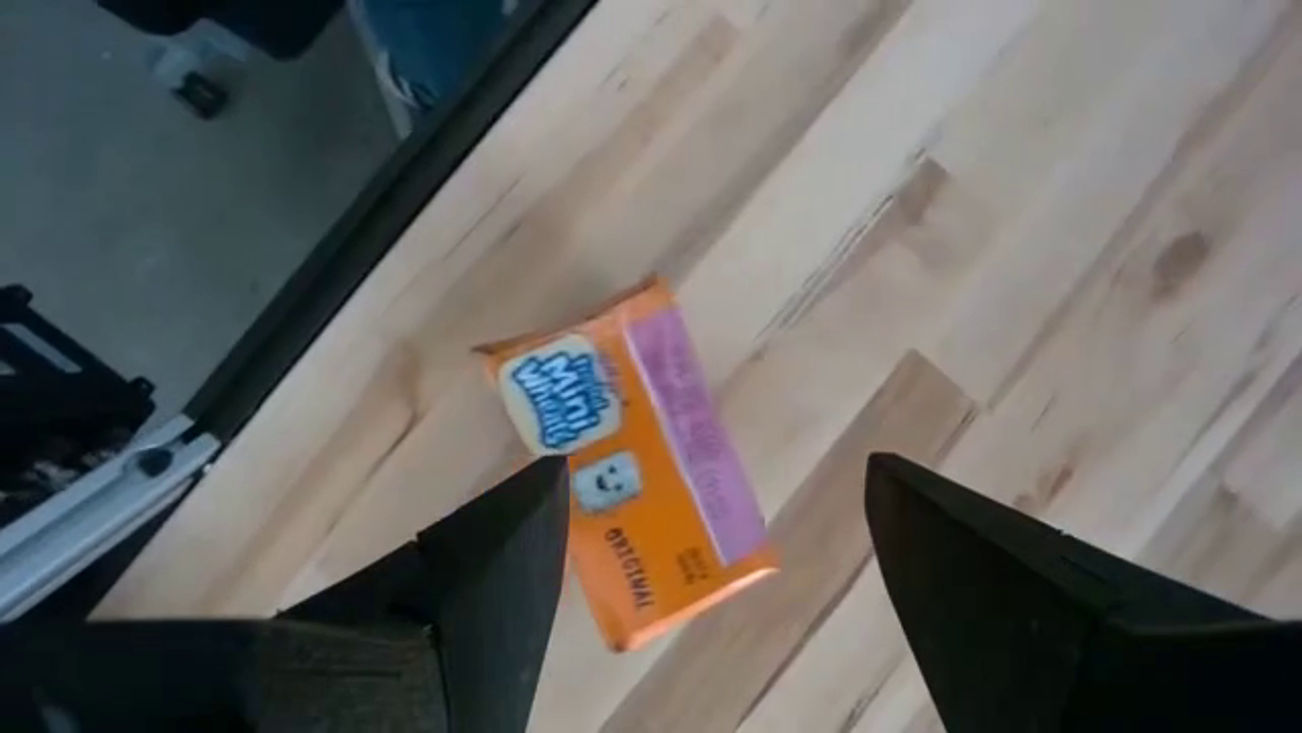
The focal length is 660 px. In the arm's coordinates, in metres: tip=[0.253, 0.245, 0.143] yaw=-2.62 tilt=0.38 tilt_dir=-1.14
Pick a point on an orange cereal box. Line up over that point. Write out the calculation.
Orange cereal box: pixel (627, 463)
Where the gripper would land: (708, 457)
Gap right in the picture ≈ -0.017 m
Gap up in the picture ≈ 0.000 m
Picture right, in the arm's axes = (cos(yaw), sin(yaw)) = (cos(-2.62), sin(-2.62)) = (-0.867, -0.498)
Picture up, in the arm's axes = (-sin(yaw), cos(yaw)) = (0.498, -0.867)
Move = gap right · picture right + gap up · picture up = -0.017 · (-0.867, -0.498) + 0.000 · (0.498, -0.867) = (0.015, 0.008) m
New position = tip + move = (0.253, 0.245) + (0.015, 0.008) = (0.268, 0.253) m
Distance to move = √(0.015² + 0.008²) = 0.017 m
Lined up to begin with (within 0.02 m)? 0.017 < 0.02, so yes
